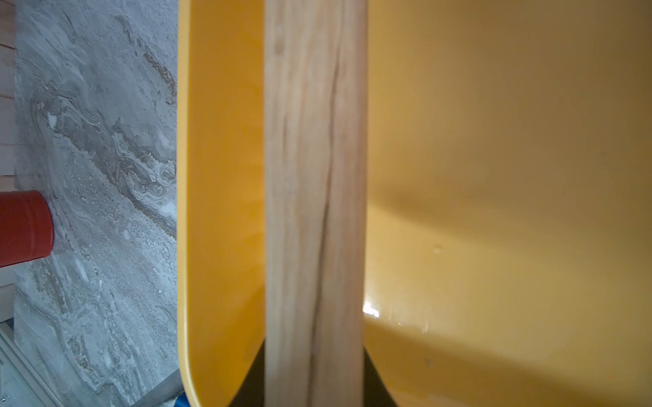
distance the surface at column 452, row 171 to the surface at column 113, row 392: 44.6 centimeters
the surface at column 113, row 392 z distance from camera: 29.3 centimeters
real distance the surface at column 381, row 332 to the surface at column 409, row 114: 12.3 centimeters
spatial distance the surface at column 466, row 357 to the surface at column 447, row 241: 6.2 centimeters
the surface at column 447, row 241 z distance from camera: 12.4 centimeters
